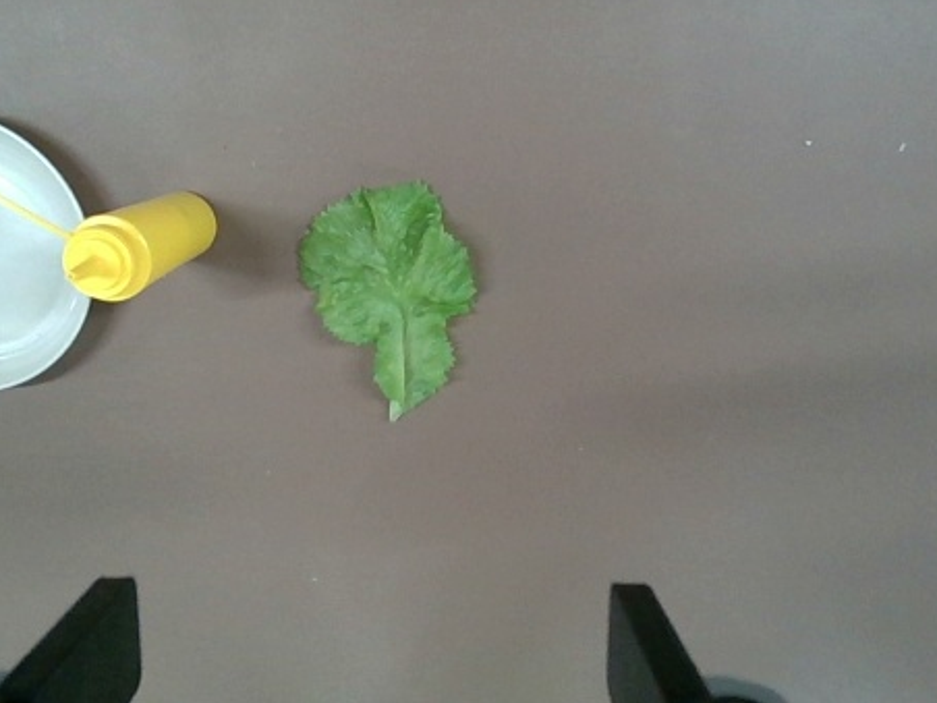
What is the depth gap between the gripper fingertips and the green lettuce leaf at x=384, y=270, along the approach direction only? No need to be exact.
approximately 40 centimetres
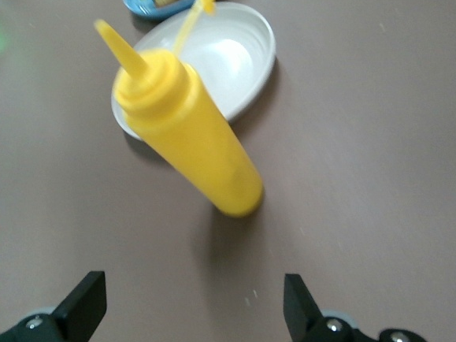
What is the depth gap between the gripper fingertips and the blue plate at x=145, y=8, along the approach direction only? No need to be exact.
approximately 32 centimetres
